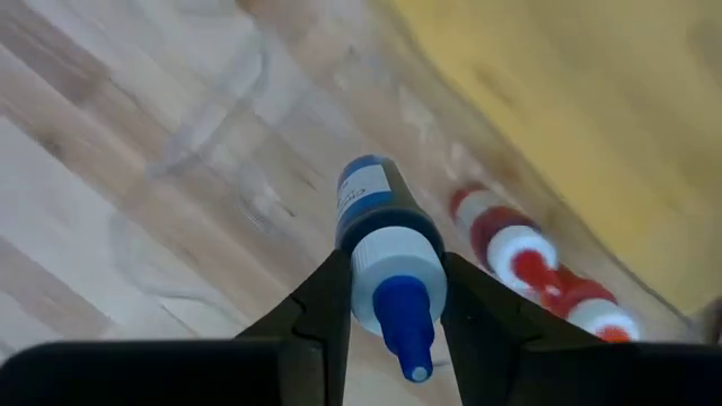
red-capped bottles (x, y): (520, 250)
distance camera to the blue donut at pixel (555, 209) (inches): blue donut not visible
blue-capped bottle (x, y): (389, 254)
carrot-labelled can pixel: carrot-labelled can not visible
